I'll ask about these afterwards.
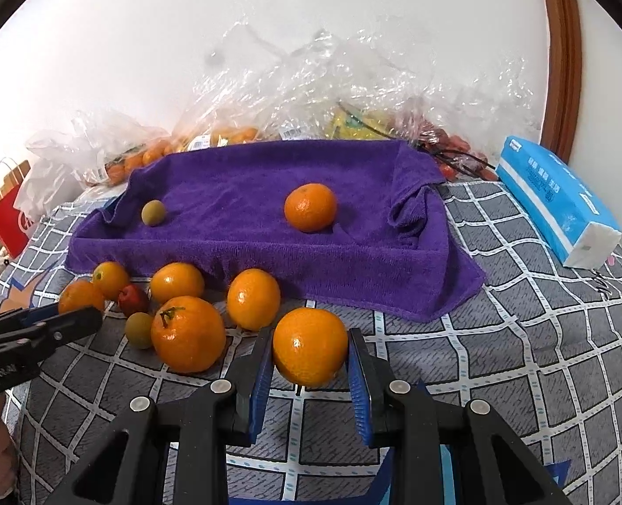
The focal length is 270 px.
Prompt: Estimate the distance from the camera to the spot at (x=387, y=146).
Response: 29.0 centimeters

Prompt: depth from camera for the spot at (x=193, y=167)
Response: 33.3 centimeters

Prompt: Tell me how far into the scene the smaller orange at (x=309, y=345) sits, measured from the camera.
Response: 9.6 centimeters

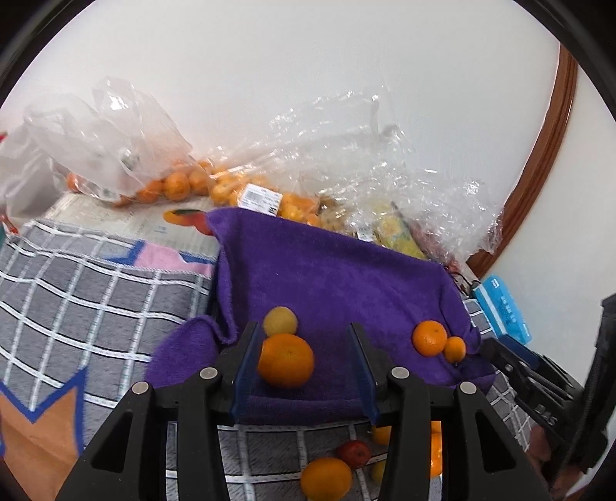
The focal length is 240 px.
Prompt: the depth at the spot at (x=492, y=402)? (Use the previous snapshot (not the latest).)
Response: 9.8 centimeters

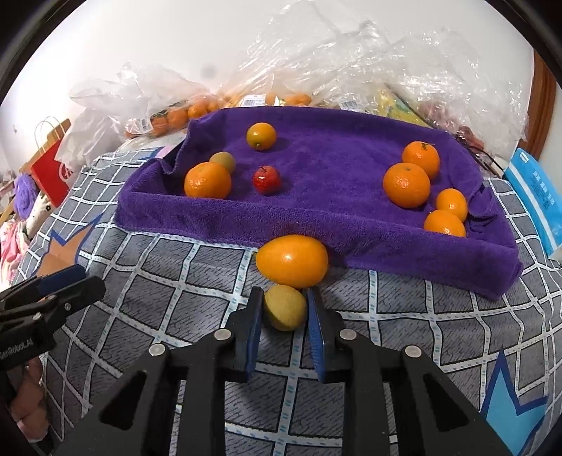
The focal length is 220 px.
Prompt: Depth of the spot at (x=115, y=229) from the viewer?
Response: 16.4 centimeters

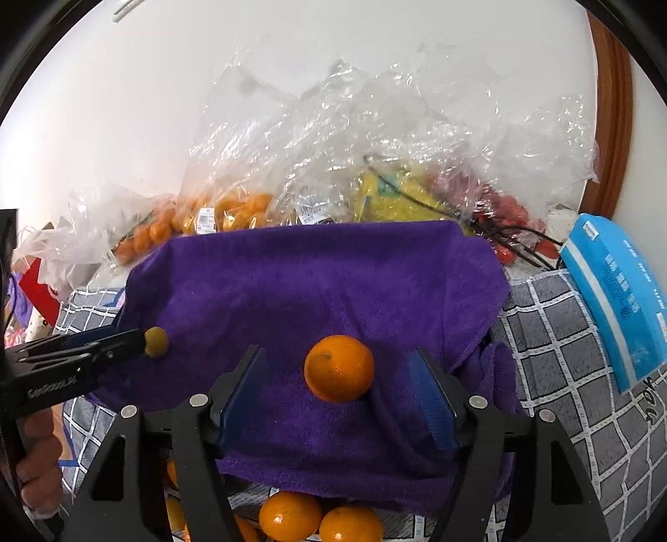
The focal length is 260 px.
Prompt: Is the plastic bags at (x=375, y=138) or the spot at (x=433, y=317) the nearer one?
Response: the spot at (x=433, y=317)

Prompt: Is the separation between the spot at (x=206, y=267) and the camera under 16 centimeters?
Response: no

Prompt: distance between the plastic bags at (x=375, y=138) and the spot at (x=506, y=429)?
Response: 25.8 centimeters

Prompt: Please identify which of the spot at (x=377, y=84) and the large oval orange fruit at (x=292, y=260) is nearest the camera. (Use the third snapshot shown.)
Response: the large oval orange fruit at (x=292, y=260)

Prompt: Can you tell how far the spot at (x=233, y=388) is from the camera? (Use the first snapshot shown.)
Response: 7.1 centimeters

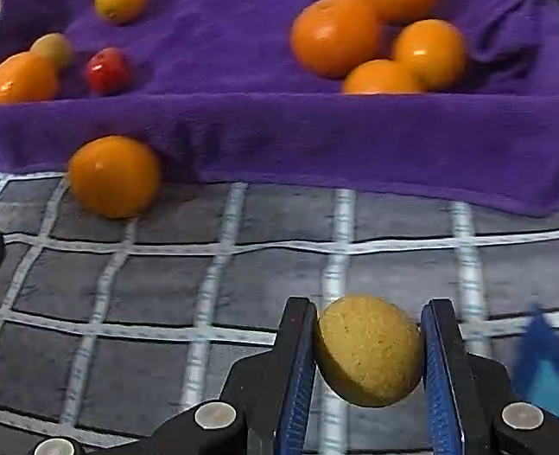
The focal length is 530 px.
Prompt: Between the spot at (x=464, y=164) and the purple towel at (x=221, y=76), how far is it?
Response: 13.5 centimeters

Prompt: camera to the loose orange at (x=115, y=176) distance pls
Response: 19.4 centimeters

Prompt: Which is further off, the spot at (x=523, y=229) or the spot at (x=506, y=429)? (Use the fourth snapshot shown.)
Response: the spot at (x=523, y=229)

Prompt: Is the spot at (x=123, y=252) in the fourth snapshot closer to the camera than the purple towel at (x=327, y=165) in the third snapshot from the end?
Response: no

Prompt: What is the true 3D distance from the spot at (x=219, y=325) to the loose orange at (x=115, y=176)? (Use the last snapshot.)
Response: 7.0 centimeters

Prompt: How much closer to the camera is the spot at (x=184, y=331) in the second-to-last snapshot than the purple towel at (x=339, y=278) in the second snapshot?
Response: 7.5 centimeters

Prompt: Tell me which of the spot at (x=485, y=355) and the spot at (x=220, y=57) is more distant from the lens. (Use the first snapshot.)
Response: the spot at (x=220, y=57)

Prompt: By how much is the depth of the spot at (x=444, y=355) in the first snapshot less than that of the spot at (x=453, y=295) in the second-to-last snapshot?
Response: 5.0 centimeters

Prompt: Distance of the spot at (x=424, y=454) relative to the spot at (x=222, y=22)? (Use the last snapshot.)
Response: 25.5 centimeters

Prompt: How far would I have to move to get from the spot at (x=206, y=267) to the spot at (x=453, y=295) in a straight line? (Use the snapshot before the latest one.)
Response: 24.6 centimeters

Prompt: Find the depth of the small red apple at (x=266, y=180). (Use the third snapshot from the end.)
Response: 17.1 centimeters

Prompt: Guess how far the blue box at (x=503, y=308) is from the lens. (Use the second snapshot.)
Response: 31.1 centimeters

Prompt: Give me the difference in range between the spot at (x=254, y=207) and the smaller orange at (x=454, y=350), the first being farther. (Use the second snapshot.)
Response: 7.7 centimeters

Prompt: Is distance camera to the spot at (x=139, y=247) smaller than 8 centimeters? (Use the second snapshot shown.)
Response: no

